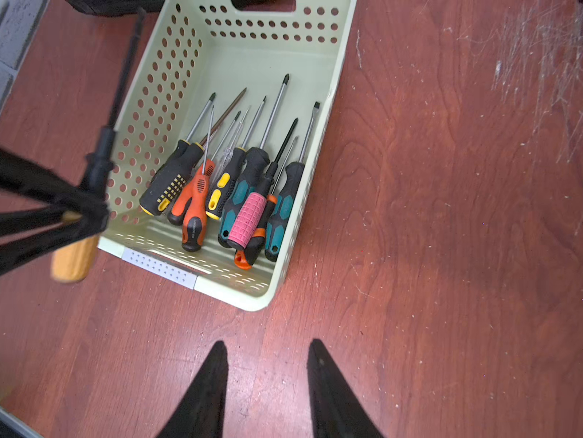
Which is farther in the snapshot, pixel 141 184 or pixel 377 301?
pixel 141 184

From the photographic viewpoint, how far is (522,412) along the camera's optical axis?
21.6cm

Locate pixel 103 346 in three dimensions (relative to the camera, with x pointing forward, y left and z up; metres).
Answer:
(0.287, 0.233, -0.147)

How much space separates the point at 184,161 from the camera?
0.919ft

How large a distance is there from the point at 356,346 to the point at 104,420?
297 millimetres

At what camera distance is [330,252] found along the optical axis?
264 mm

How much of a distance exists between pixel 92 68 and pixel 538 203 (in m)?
0.62

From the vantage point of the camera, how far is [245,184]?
10.60 inches

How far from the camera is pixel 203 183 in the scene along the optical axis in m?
0.28

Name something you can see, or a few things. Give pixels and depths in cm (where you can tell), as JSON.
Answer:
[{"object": "wooden-yellow handle", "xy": [73, 261]}, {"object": "pale green perforated bin", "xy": [242, 299], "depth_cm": 18.7}]

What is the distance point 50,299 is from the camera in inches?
12.29

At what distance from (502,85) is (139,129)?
388mm

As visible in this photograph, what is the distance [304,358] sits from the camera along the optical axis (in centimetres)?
24.8

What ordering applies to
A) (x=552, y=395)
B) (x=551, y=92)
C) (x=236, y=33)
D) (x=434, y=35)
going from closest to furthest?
(x=552, y=395), (x=551, y=92), (x=434, y=35), (x=236, y=33)

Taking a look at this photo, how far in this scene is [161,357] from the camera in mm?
272

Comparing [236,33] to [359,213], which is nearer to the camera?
[359,213]

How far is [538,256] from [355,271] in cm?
15.7

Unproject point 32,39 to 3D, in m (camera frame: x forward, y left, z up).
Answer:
(0.435, 0.504, 0.326)
